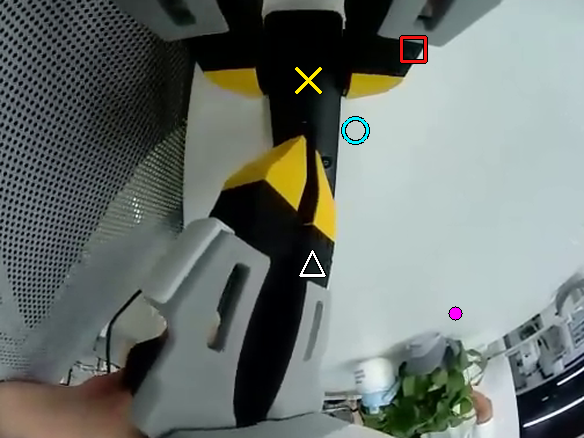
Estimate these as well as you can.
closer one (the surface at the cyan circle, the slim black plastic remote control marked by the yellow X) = slim black plastic remote control marked by the yellow X
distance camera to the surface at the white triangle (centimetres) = 10.6
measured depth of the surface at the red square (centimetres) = 6.2
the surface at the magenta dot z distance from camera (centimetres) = 29.3
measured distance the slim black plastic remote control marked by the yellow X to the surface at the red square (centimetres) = 4.9
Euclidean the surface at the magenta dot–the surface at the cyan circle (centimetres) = 33.0
